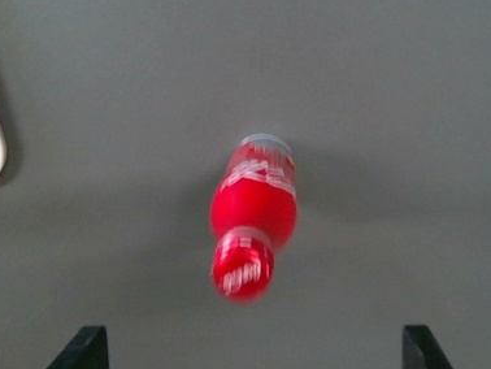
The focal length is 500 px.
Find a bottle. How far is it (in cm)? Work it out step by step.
Position in the image: (253, 213)
Edge pixels: (211, 217), (295, 217)
Span in pixels = 295 − 211 = 84 px
Real span ≈ 4.3 cm
Distance from the camera = focal length × real span / span in pixels = 500 × 4.3 / 84 = 25.6 cm
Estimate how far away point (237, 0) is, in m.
0.365
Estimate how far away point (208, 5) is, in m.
0.365
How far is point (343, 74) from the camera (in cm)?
37.9
